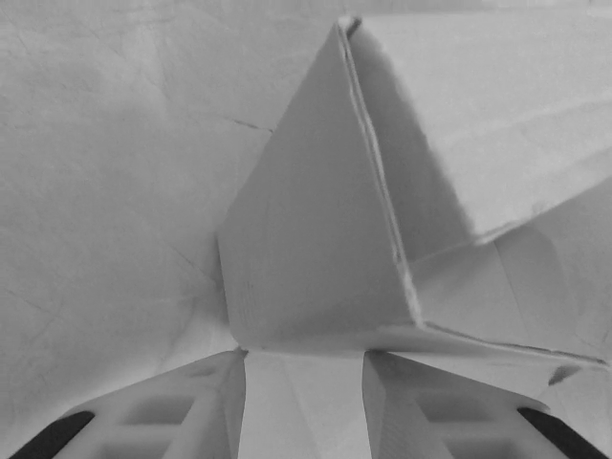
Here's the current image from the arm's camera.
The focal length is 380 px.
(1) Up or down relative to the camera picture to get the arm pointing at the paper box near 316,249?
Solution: up
